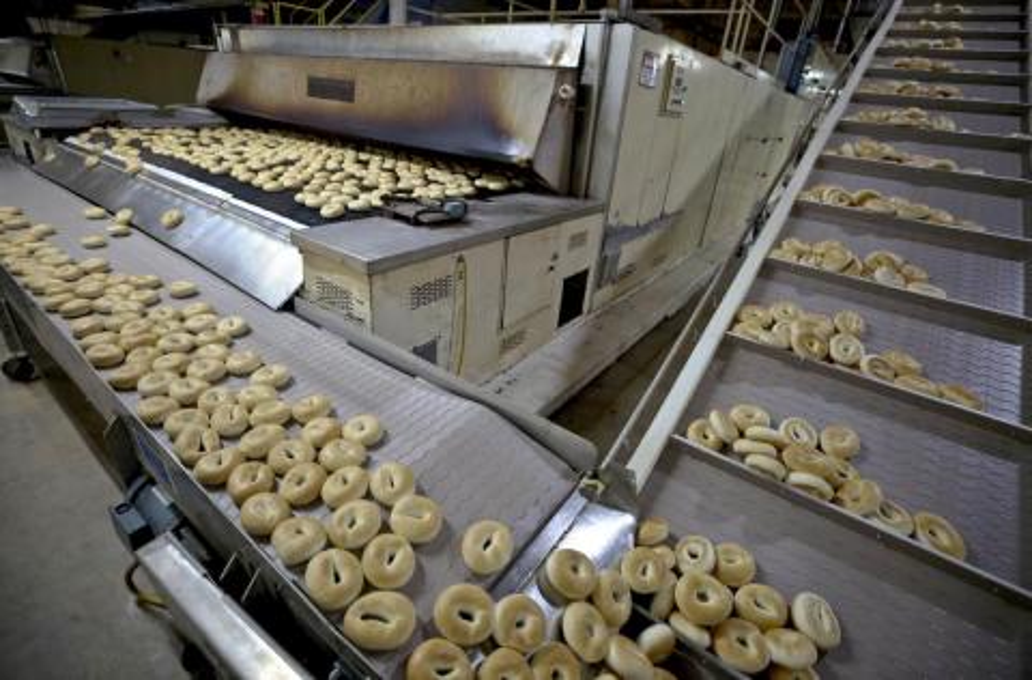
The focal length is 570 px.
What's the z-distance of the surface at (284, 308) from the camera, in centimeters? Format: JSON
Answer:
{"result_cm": 146.8}
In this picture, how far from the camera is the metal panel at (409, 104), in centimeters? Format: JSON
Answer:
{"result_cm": 224.0}
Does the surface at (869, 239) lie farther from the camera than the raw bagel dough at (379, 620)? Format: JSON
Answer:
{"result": true}
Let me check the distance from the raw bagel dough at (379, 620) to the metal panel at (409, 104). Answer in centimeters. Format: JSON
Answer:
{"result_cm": 195.9}
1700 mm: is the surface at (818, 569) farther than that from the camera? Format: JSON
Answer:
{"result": false}
